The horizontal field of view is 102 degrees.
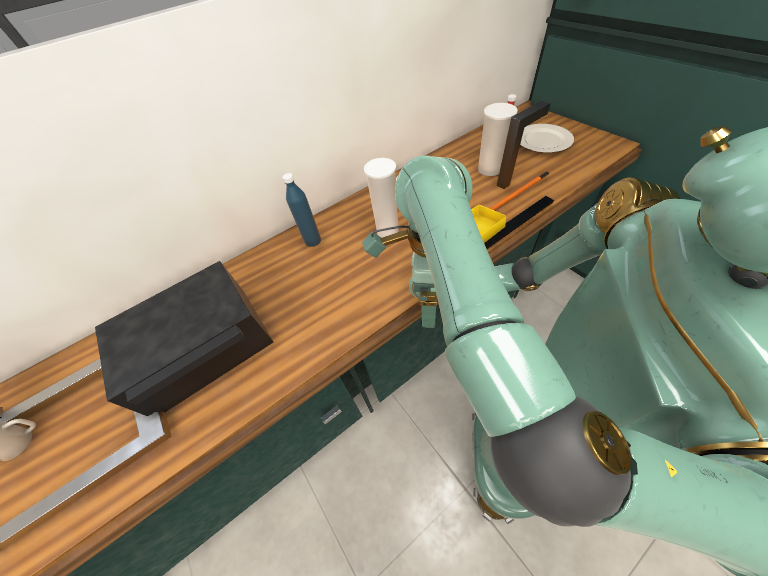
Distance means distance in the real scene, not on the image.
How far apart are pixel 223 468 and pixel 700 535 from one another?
4.004 feet

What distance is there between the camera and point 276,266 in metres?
1.208

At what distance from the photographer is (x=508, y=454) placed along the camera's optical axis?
0.225m

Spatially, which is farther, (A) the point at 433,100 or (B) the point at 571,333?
(A) the point at 433,100

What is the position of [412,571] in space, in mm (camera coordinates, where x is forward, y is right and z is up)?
(1341, 122, -1211)

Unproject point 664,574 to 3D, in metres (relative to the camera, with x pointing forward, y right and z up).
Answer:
(1.258, 1.125, -1.149)

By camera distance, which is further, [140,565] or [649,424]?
[140,565]

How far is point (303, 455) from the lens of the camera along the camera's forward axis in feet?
4.742

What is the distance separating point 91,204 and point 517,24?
178.0cm

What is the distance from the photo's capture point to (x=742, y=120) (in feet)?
3.758

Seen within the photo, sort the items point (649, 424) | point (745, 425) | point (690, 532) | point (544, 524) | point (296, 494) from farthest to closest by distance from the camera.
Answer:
1. point (296, 494)
2. point (544, 524)
3. point (649, 424)
4. point (745, 425)
5. point (690, 532)

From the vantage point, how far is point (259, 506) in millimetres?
1539

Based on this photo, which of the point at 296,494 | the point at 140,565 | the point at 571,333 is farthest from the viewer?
the point at 296,494

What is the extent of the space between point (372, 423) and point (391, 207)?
3.933ft

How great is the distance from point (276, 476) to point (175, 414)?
706 mm

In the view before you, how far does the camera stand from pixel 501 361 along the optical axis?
0.234m

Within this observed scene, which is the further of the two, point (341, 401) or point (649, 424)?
point (341, 401)

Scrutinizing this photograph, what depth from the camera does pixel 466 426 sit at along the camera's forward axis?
1.658 metres

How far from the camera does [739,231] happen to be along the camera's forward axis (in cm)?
29.8

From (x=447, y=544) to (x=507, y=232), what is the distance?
136.5 cm

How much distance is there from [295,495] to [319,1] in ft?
6.499

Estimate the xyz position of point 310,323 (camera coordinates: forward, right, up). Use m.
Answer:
(1.037, -0.243, -0.117)

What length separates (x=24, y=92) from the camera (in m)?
0.691
